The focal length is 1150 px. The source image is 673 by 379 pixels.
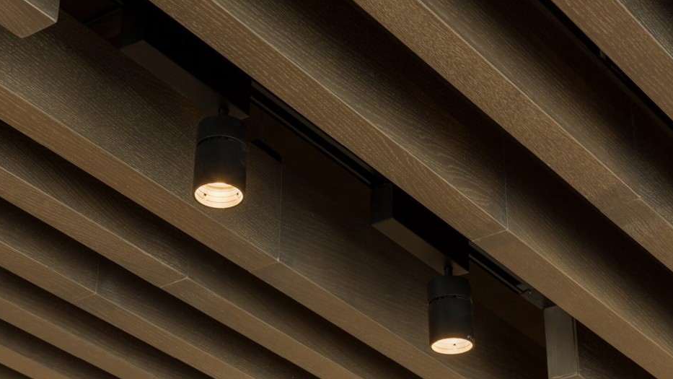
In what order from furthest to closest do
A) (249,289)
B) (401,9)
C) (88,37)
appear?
(249,289) > (88,37) > (401,9)

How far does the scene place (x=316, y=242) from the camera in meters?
3.07

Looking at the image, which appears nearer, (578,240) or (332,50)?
(332,50)

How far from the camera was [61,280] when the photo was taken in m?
3.12

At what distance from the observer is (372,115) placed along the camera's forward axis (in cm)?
252

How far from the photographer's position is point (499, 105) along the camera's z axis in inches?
97.1

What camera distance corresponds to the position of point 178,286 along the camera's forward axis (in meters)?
3.08

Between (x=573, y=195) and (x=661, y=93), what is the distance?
705 mm

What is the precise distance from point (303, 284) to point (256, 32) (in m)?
0.94

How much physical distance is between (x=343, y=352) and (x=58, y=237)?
0.91 meters

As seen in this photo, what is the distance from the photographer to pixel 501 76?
2.39 meters

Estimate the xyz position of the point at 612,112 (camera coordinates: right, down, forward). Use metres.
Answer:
(0.66, -0.18, 2.74)

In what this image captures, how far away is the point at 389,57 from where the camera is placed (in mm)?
2643

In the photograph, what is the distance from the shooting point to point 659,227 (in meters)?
2.81

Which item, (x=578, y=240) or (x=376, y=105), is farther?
(x=578, y=240)

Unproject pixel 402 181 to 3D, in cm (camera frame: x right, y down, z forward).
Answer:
(15, -2, 268)

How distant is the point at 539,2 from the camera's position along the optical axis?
8.44ft

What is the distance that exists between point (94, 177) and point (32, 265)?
346 millimetres

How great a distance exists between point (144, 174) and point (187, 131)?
0.21m

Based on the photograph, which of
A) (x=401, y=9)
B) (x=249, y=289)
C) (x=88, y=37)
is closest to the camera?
(x=401, y=9)

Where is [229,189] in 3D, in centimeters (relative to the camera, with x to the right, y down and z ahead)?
(-24, 0, 255)

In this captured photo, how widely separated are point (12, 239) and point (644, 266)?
1743mm
